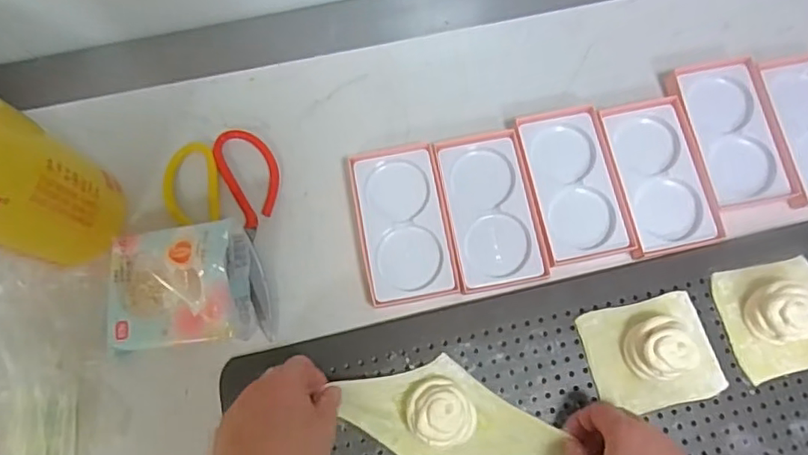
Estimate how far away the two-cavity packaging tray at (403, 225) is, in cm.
56.5
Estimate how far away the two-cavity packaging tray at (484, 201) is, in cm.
56.4
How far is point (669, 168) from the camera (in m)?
0.56
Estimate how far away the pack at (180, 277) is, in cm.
53.3
